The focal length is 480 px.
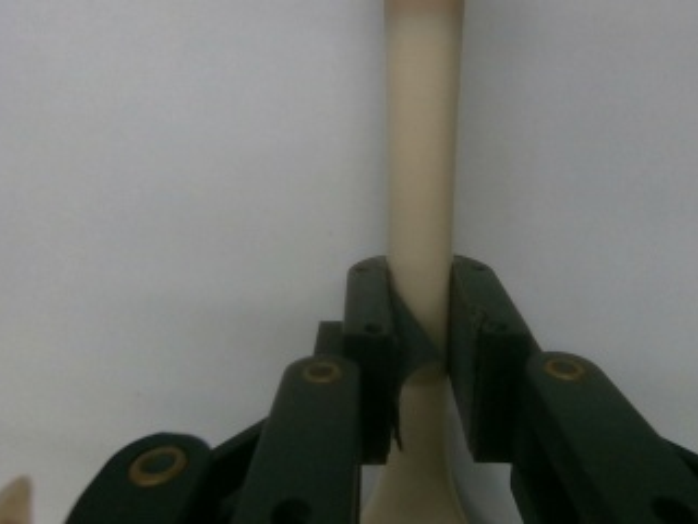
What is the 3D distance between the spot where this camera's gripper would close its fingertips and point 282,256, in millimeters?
43

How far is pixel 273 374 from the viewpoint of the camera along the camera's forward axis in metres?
0.14

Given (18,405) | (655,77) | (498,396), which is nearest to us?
(498,396)

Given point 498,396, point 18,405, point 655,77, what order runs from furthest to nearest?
point 18,405, point 655,77, point 498,396

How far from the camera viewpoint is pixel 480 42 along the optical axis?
135 mm

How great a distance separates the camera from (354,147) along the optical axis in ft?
0.44

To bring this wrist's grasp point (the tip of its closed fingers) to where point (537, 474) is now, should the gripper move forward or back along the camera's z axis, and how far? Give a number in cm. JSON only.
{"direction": "back", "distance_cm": 4.9}

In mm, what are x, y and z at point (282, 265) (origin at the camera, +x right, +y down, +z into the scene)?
(-19, 1, 138)

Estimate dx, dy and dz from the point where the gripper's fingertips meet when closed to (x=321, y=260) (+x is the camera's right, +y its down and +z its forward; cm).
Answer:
(-2.2, -0.7, 2.6)

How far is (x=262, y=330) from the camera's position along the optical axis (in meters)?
0.14

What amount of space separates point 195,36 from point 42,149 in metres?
0.06

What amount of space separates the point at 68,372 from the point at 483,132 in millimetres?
143

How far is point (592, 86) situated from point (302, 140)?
84mm

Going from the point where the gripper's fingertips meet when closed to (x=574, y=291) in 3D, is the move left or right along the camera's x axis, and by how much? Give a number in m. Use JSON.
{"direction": "right", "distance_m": 0.051}

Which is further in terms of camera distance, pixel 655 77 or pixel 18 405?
pixel 18 405

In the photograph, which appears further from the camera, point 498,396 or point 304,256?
point 304,256

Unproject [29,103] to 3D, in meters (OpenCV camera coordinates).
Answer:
(-0.097, -0.048, 0.148)

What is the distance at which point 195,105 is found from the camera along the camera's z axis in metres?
0.14

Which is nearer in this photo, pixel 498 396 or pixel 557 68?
pixel 498 396

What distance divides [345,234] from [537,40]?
0.08 m

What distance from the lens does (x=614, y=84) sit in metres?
0.13

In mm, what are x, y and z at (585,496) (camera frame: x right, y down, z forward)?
(24, 24, 47)

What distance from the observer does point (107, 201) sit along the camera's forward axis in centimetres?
14.2

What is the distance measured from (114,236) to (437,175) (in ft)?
0.34

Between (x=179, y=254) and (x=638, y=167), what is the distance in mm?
134

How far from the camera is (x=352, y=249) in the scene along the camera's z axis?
13.7cm

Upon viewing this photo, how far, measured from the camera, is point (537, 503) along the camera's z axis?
63 millimetres
